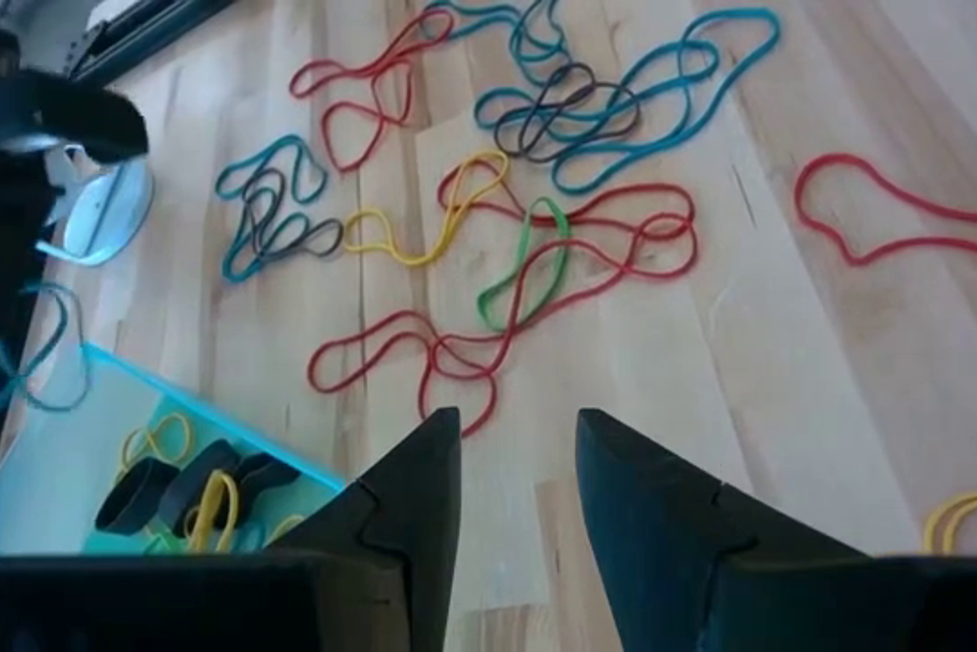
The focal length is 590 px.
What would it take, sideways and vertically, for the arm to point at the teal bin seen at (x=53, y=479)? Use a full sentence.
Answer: Lining up the fingers on the teal bin seen at (x=53, y=479) means moving them 12.1 in to the left and 7.3 in down.
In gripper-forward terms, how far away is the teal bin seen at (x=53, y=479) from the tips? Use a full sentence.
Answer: The fingertips would come level with the teal bin seen at (x=53, y=479) after a forward move of 10.1 in.
